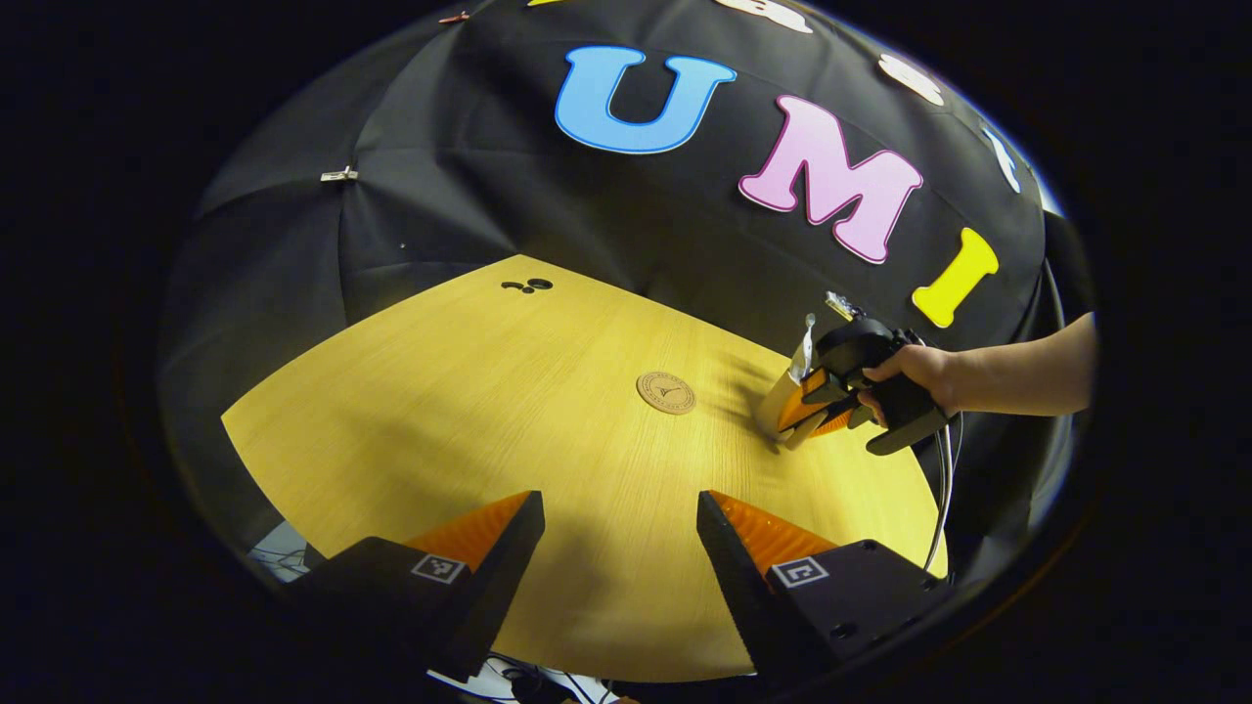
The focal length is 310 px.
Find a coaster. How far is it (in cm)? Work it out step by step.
Position in the image: (666, 392)
Opposite edges: (637, 378), (693, 406)
Size in the image = sqrt((693 - 637)^2 + (406 - 378)^2) = 63 px
Physical size: about 8.9 cm
Distance = focal length * physical size / size in the image = 310 * 8.9 / 63 = 43.8 cm
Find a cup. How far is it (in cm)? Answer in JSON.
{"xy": [771, 406], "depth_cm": 41.6}
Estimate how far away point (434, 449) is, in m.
0.235
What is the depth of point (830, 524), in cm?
28.6
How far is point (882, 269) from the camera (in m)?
0.481
